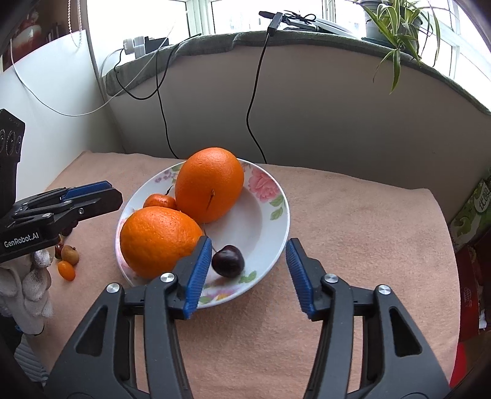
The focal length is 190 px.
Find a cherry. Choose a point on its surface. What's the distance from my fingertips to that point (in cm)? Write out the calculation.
Where the fingertips would meet: pixel (249, 245), depth: about 12.9 cm
Cherry: pixel (229, 261), depth: about 13.5 cm
Forward = object depth - fingertip depth = 13.5 - 12.9 = 0.6 cm
Right of the fingertips: about -1.5 cm
Down from the fingertips: about 1.4 cm
Total distance = sqrt(forward^2 + right^2 + down^2) = sqrt(0.6^2 + (-1.5)^2 + 1.4^2) = 2.1 cm
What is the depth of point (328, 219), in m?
0.193
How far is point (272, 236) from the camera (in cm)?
15.8
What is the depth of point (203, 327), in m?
0.127
